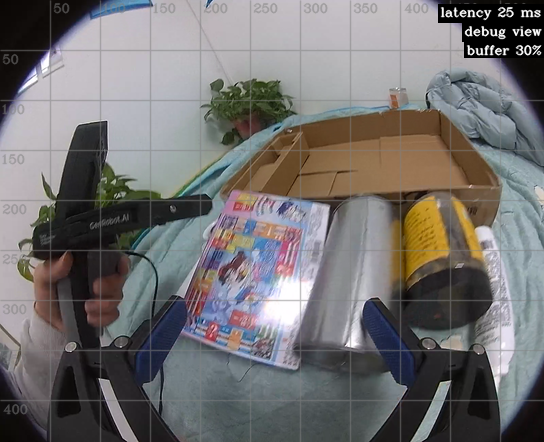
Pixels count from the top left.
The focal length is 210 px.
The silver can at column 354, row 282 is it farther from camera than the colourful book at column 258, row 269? no
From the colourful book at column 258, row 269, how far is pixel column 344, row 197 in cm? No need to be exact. 13
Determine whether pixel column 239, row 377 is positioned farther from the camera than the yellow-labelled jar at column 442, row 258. yes
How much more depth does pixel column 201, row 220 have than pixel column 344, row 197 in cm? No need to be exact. 26
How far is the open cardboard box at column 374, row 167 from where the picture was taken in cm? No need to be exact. 37
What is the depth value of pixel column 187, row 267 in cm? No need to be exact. 37
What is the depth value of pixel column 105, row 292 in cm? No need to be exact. 15
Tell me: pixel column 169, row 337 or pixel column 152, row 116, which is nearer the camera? pixel column 169, row 337
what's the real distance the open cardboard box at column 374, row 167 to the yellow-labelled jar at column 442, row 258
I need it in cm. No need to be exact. 30
